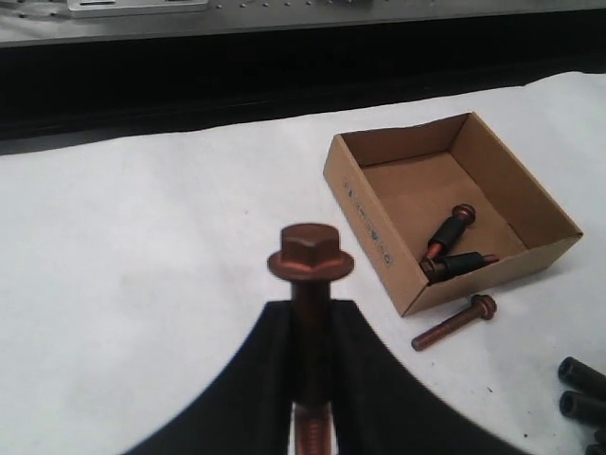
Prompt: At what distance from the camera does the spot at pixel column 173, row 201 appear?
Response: Roughly 37.8 centimetres.

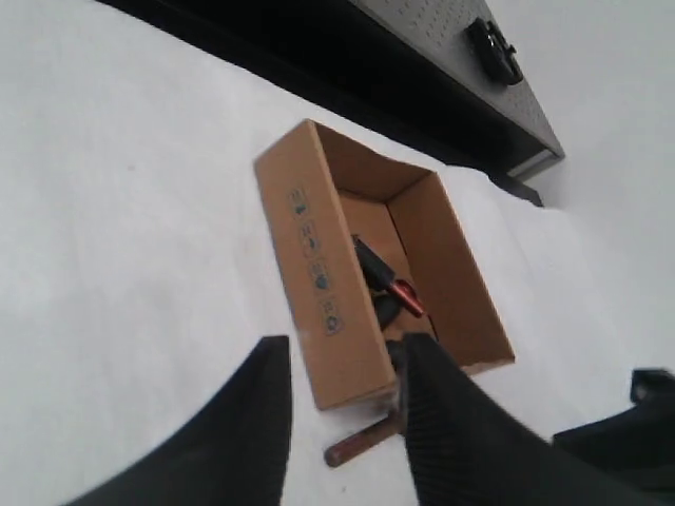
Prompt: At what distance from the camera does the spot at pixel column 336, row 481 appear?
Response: Roughly 25.5 centimetres.

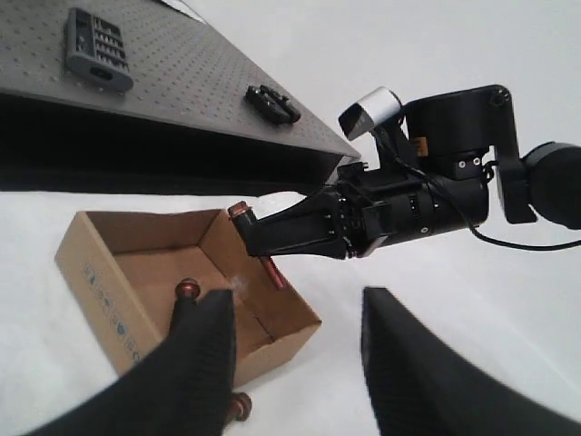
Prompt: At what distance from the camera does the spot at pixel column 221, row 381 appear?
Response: Roughly 10.0 centimetres.

